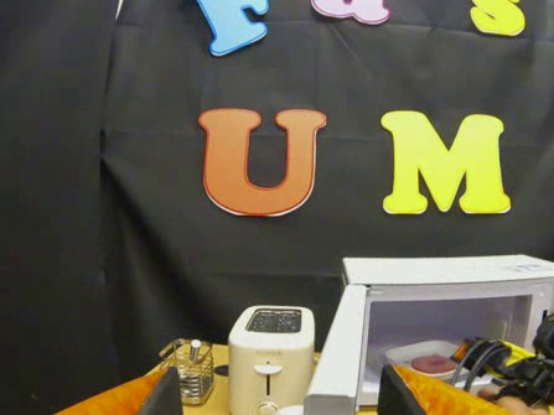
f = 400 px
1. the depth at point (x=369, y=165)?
Approximately 967mm.
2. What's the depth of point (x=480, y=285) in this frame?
Around 522mm.
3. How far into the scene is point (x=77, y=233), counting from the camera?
Somewhere near 864mm.
